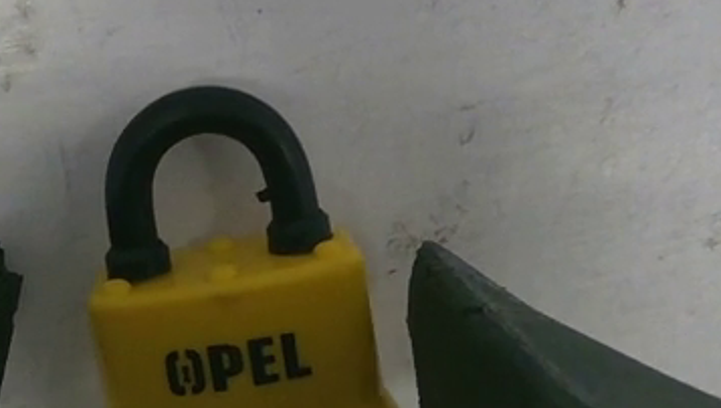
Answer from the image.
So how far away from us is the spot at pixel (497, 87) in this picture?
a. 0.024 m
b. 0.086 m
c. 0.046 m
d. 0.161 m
d.
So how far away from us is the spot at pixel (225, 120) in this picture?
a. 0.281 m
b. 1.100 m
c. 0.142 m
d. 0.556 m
c.
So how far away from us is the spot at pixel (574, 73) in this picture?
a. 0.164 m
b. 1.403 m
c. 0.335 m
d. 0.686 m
a.
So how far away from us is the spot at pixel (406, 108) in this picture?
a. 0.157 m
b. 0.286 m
a.
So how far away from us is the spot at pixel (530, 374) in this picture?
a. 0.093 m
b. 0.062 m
a.
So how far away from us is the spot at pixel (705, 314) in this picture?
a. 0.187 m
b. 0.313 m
a.
